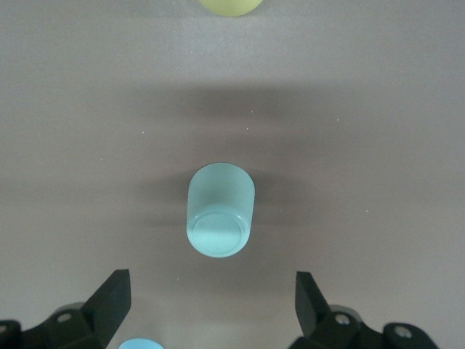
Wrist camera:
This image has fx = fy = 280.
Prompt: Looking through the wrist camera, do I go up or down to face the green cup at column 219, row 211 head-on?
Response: up

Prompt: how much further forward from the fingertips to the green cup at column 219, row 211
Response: approx. 8.0 centimetres

